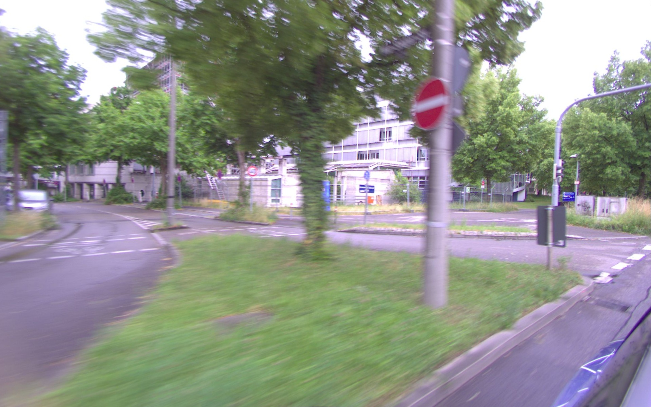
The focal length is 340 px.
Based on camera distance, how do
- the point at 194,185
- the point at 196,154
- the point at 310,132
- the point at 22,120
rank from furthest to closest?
the point at 194,185 → the point at 196,154 → the point at 22,120 → the point at 310,132

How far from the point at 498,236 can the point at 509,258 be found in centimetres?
536

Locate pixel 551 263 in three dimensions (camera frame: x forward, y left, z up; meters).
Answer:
(7.82, -5.35, -1.43)

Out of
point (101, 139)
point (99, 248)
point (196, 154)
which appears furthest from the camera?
point (196, 154)

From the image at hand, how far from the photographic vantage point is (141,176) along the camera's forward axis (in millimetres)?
44750

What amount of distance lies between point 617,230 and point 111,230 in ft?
74.3

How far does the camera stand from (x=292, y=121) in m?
6.45

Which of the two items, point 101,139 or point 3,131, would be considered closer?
point 3,131

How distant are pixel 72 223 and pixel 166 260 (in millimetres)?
12028

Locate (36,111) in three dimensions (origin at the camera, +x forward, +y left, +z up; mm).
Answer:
(13854, 11706, 3513)

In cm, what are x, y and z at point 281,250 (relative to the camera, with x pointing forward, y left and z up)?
(729, 86, -105)

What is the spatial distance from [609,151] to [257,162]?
21.4 meters

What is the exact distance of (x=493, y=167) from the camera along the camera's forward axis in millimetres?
32980

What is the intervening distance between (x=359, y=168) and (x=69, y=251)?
35.4 metres

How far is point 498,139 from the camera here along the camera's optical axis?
30.5 metres

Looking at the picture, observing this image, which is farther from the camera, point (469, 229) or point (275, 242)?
point (469, 229)

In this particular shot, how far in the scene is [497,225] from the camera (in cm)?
1525

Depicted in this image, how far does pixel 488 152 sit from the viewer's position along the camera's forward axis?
30.8m

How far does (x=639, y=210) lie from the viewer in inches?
625

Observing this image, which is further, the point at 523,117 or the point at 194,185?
the point at 194,185

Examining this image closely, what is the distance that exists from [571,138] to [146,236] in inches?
1046

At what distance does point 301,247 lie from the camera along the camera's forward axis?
646cm

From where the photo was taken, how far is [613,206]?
1756cm
